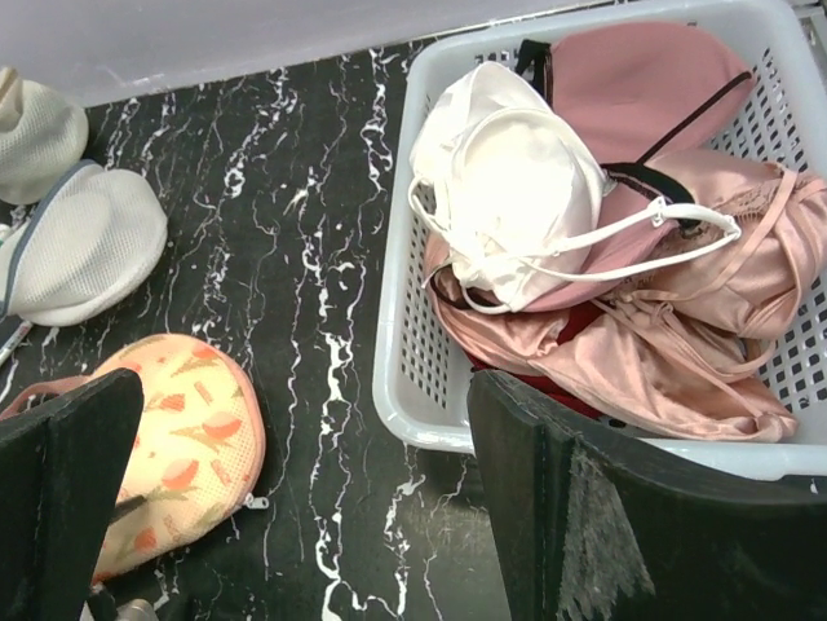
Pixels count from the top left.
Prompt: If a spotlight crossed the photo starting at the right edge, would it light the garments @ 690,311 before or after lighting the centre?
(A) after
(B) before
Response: (B)

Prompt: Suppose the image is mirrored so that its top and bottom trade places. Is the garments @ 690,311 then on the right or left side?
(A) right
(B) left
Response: (A)

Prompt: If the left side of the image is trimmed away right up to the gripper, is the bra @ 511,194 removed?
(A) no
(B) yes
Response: (A)

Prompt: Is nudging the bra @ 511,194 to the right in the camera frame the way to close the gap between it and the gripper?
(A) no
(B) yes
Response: (A)

